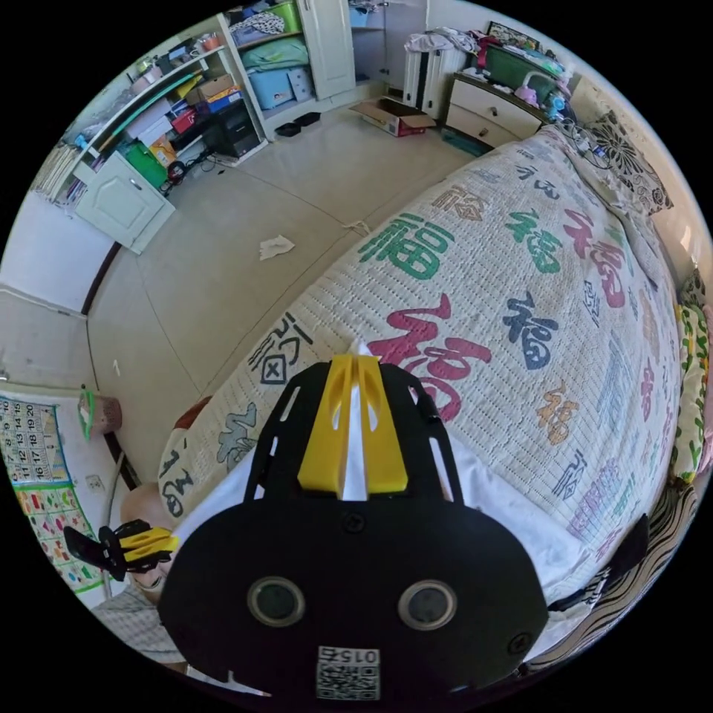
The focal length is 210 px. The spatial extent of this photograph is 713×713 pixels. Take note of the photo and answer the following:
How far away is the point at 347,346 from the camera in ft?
0.604

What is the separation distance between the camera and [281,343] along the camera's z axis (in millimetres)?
188

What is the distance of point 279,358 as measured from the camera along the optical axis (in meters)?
0.185

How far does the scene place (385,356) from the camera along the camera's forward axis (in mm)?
183

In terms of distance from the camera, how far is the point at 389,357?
0.600 feet

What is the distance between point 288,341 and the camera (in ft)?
0.614

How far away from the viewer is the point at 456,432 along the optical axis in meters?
0.170
